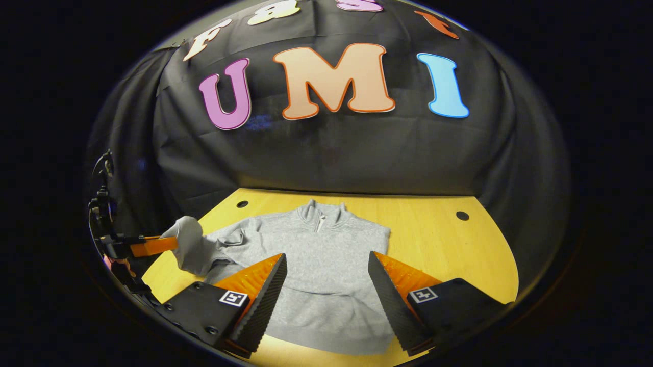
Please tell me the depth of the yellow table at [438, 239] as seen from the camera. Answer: Roughly 343mm
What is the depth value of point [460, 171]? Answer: Roughly 460mm
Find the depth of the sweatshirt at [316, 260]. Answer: Roughly 324mm
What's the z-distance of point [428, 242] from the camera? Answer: Roughly 342mm
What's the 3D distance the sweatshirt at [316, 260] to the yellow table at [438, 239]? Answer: Roughly 323mm
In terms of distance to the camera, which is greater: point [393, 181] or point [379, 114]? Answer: Point [393, 181]
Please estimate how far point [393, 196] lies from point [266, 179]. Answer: Roughly 492mm
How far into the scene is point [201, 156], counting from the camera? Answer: Roughly 560mm
